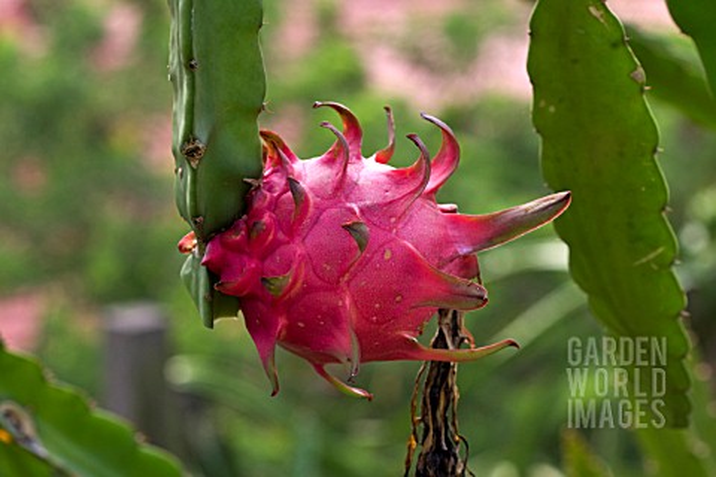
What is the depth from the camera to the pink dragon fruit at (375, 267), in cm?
107.8
